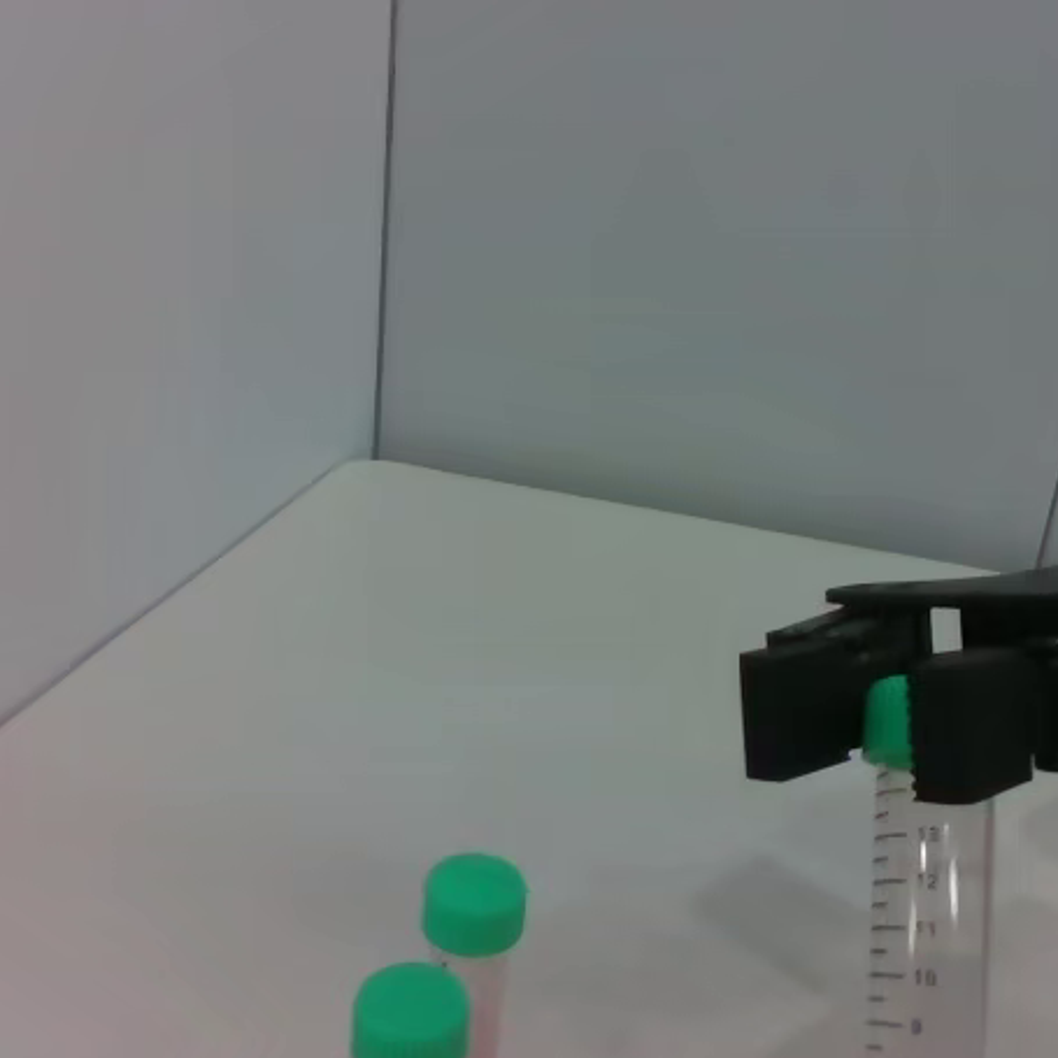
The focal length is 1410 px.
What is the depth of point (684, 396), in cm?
78.2
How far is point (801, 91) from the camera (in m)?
0.713
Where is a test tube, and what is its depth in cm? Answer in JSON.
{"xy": [412, 1012], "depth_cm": 24.8}
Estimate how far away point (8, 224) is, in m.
0.466
